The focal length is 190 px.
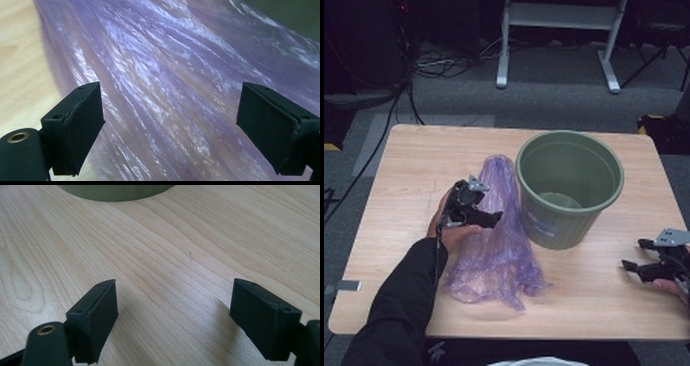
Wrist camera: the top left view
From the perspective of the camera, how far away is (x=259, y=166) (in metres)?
0.114

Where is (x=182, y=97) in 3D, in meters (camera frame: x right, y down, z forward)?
(0.016, 0.005, 0.134)

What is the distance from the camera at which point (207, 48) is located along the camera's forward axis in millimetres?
153

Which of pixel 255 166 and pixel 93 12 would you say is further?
pixel 93 12

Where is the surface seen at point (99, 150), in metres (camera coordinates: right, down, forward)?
(-0.038, 0.037, 0.114)

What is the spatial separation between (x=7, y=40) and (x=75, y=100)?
12.8 centimetres

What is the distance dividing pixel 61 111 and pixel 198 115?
0.288ft

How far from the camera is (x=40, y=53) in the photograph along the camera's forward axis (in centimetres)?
14.6

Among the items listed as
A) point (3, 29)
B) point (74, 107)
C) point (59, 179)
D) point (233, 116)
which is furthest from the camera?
point (3, 29)

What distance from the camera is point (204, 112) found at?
0.129m

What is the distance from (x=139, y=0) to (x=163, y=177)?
0.157 m

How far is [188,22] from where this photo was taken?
17.0 centimetres

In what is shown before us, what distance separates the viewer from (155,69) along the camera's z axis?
0.144 m

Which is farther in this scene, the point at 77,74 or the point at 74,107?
the point at 77,74

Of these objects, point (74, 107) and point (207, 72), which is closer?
point (74, 107)

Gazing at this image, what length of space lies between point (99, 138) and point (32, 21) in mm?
129

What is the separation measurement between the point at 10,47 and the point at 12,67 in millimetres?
21

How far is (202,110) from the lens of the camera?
0.427ft

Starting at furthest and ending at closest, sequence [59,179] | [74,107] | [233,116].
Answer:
[233,116] > [59,179] > [74,107]

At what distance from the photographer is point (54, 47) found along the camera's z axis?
5.90 inches

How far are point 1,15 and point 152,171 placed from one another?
0.622 feet

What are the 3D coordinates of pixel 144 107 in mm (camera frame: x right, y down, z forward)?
(-11, 12, 129)

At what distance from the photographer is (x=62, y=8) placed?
172mm
